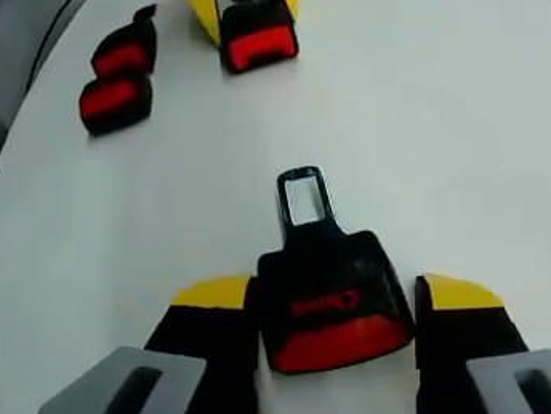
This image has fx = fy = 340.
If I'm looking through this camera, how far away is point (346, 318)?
10.3 centimeters
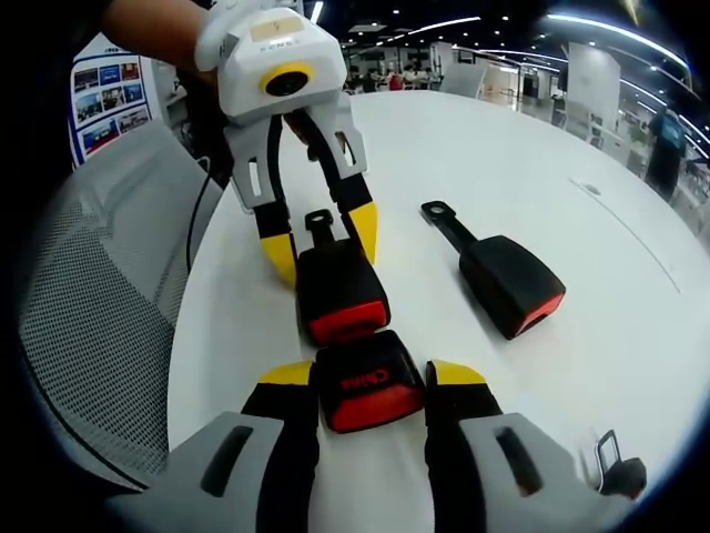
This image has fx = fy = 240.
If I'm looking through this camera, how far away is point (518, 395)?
9.8 centimeters
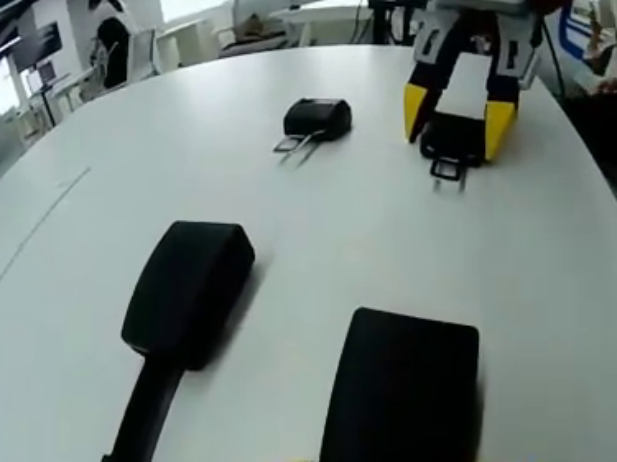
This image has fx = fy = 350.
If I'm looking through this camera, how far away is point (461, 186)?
22.5 centimeters
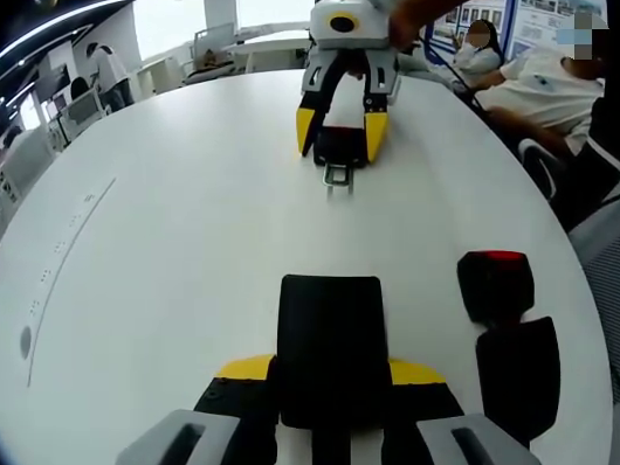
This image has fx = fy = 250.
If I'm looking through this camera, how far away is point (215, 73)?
184.9 centimeters
